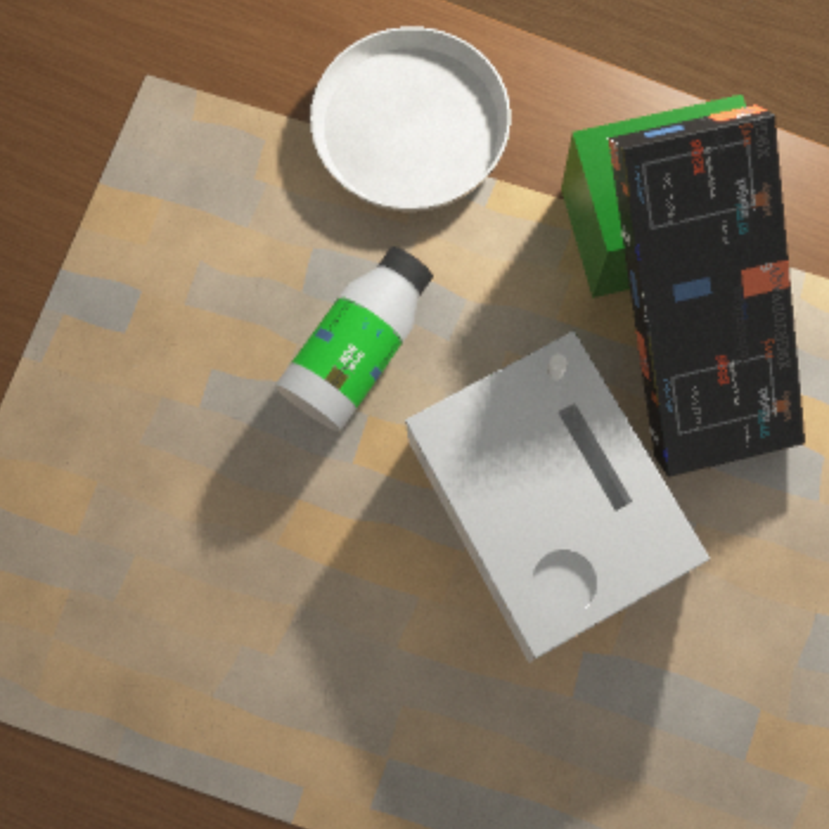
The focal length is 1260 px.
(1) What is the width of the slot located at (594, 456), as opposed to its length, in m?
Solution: 0.011
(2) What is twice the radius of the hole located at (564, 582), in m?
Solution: 0.033
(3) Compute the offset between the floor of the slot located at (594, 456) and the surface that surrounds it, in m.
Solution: 0.018
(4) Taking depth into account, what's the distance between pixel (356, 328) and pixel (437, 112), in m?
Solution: 0.161
